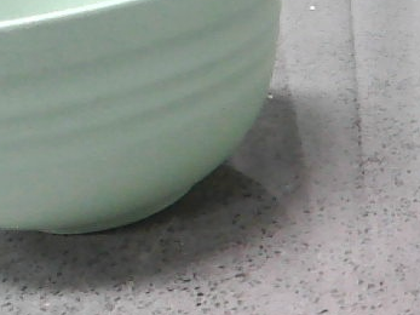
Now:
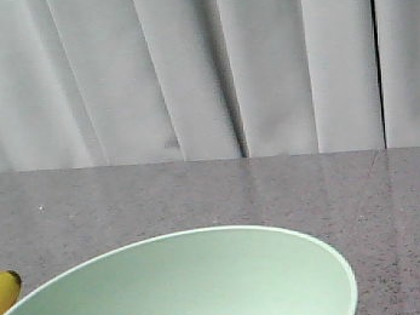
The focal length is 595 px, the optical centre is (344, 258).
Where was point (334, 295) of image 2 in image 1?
out of view
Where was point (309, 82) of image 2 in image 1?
out of view
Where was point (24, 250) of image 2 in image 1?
out of view
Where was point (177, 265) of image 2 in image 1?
out of view
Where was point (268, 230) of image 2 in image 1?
out of view
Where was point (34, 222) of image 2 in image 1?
out of view
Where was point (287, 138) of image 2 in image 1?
out of view
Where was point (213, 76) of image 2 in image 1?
out of view
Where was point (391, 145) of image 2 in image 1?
out of view
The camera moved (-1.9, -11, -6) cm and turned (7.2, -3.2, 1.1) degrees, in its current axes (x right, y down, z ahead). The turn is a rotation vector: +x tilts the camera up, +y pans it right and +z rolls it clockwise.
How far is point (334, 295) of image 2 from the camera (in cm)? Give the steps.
Same point in image 1: out of view, so can't triangulate
Depth ≈ 34.2 cm
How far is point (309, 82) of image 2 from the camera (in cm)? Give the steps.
Same point in image 1: out of view, so can't triangulate
Depth ≈ 76.4 cm
